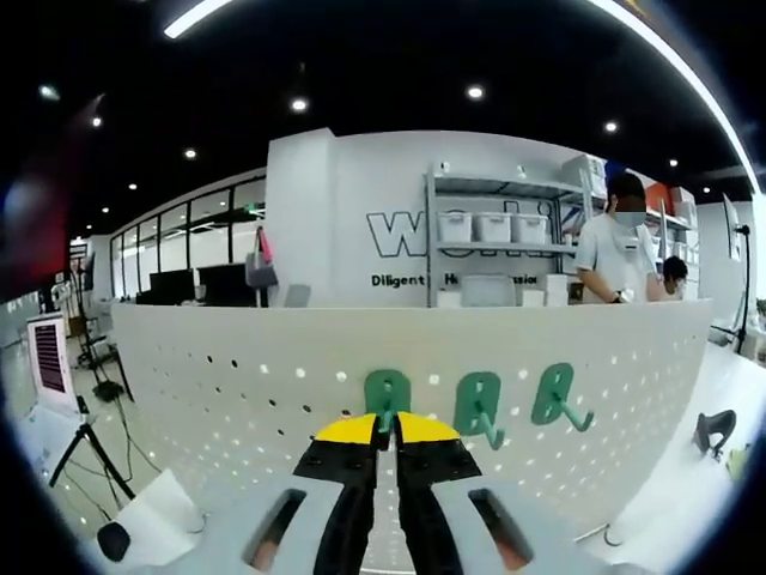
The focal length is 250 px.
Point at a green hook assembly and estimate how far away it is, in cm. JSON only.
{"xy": [387, 393], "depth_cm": 13.3}
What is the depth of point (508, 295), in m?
1.84
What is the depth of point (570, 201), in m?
2.11
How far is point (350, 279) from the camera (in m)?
2.60
